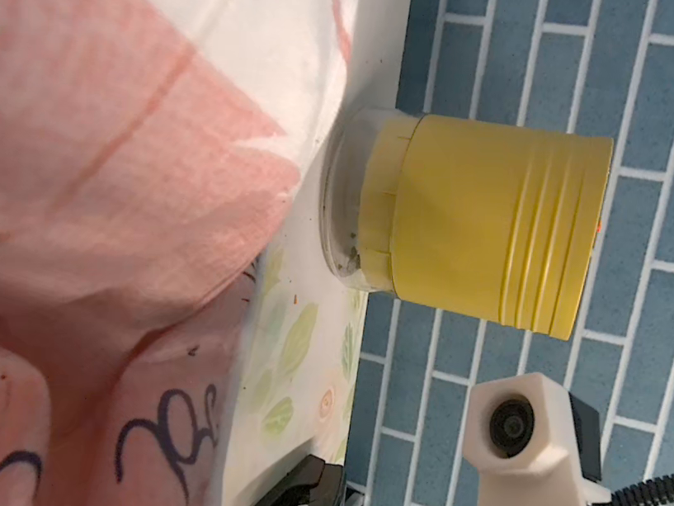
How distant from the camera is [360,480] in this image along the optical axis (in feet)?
1.667

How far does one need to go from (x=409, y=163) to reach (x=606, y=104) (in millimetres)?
206

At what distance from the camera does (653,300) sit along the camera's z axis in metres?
0.404

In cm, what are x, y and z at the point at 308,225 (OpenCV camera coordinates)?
(-1.4, -1.2, 32.3)

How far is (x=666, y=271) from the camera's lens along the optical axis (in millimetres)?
399

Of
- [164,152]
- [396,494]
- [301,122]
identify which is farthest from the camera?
[396,494]

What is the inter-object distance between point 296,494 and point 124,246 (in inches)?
10.92

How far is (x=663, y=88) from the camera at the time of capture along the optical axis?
0.400m

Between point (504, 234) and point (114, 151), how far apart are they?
23.7cm

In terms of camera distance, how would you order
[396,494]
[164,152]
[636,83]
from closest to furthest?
[164,152], [636,83], [396,494]

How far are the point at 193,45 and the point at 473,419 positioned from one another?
0.466 feet

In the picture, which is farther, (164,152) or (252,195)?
(252,195)

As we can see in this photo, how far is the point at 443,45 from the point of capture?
18.39 inches

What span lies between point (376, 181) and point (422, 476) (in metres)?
0.286

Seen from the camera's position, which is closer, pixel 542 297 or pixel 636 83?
pixel 542 297

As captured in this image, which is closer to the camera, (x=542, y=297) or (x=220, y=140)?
(x=220, y=140)

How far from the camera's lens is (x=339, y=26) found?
0.115 metres

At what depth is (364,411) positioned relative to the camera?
50.3cm

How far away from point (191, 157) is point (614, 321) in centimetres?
41.1

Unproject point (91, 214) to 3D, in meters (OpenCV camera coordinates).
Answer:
(-0.035, -0.005, 0.092)

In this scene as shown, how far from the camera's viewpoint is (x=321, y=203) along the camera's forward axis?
33.1 cm

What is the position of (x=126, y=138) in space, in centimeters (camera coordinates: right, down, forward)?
(-2.7, -1.4, 8.3)

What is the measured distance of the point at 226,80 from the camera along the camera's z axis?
8.9 centimetres
